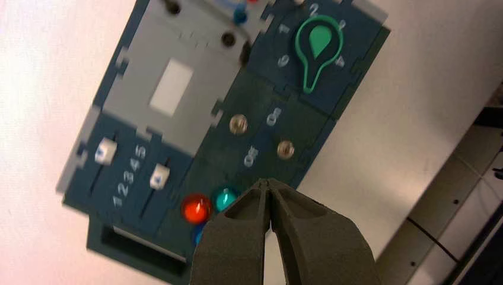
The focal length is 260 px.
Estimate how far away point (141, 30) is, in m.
0.232
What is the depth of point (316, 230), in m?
0.082
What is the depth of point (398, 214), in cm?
37.8
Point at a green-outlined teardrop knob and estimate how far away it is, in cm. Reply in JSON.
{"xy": [318, 37], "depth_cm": 22.0}
